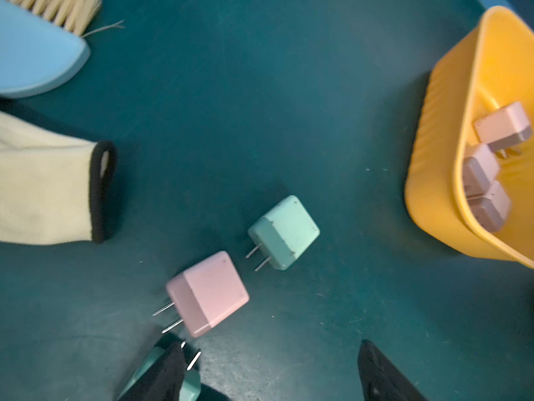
[request] In the camera's view, which direction should the gripper travel to get farther from the pastel pink rounded-cube plastic plug at (213, 291), left or right?
[reply] Right.
[request] Would shoving the yellow plastic tub at (433, 201) leftward bring it closer to the middle of the picture?
[reply] Yes.
